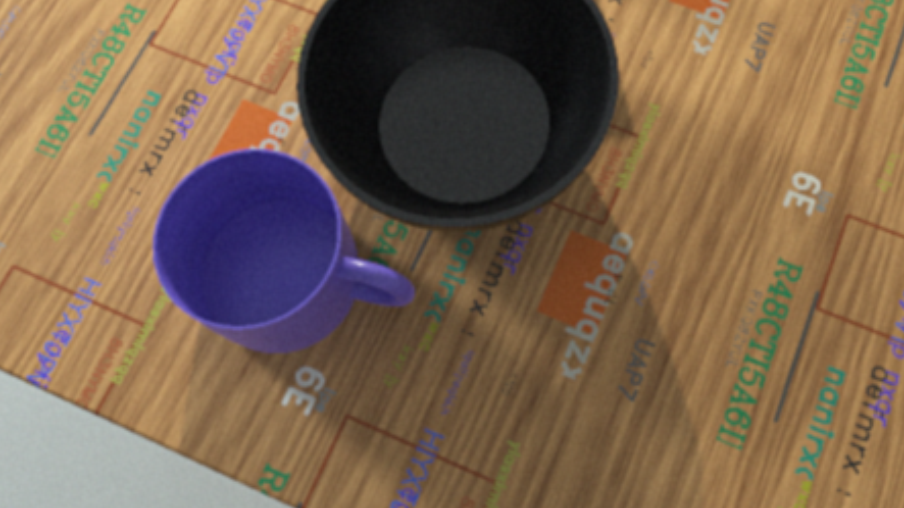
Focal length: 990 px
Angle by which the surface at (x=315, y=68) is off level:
77°
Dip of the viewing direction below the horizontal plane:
73°
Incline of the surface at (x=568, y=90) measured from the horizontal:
54°
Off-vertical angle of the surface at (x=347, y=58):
28°
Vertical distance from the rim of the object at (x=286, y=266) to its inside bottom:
6 cm
